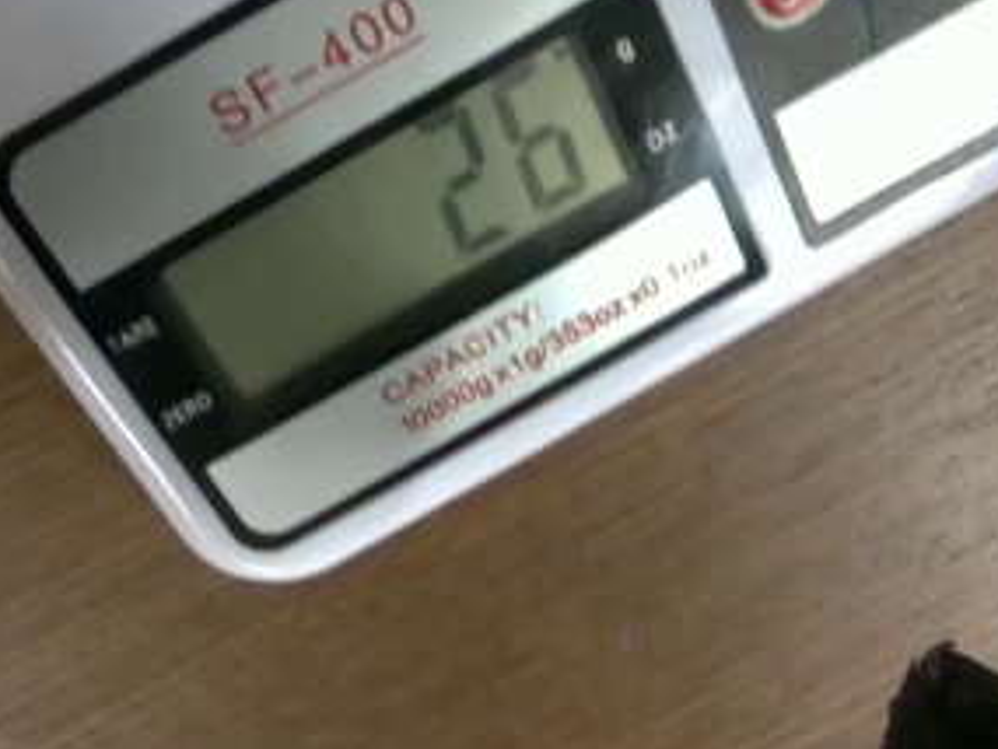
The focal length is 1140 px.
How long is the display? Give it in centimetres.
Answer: 4.9 centimetres
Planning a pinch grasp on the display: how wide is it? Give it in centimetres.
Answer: 1.7 centimetres
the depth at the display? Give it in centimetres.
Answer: 12.1 centimetres
